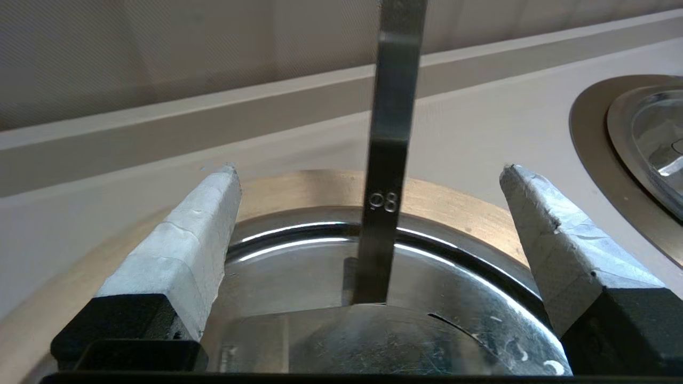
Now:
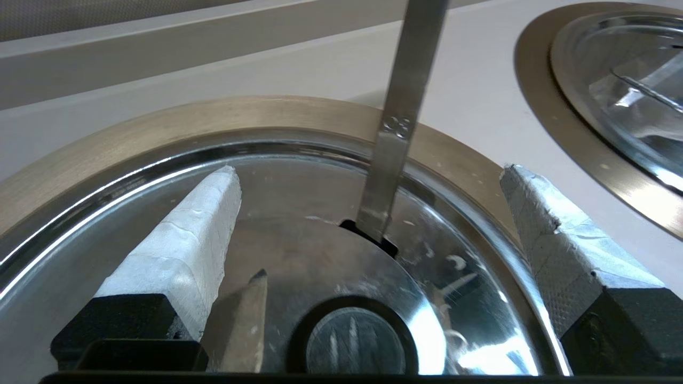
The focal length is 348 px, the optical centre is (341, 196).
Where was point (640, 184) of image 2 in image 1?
out of view
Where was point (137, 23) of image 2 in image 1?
[208, 97]
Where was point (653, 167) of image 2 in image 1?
out of view
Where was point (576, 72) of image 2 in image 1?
[639, 147]
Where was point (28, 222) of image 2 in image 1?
hidden
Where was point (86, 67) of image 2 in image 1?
[157, 140]
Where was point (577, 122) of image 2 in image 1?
[649, 202]
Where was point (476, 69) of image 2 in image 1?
[535, 143]
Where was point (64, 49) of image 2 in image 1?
[140, 125]
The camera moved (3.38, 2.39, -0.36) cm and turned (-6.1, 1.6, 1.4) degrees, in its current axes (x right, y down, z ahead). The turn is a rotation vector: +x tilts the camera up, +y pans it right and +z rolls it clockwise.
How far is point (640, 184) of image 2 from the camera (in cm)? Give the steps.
In image 1: out of view, so can't triangulate
Depth ≈ 19.1 cm
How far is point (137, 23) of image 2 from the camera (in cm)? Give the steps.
In image 1: (208, 97)
Lens distortion: small
Corrected for the turn = (208, 97) rotated by (6.1, -1.6, -1.4) degrees = (189, 58)
Parallax in x = 189 - 137 = 52 px
Pixels from centre = 189 - 341 = -152 px
Depth = (focal length · move right - pixels from centre · move ahead) / parallax = (348 · 3.38 - (-152) · (-0.36)) / 52 = (1176.24 - 54.72) / 52 = 1121.52 / 52 = 21.6 cm
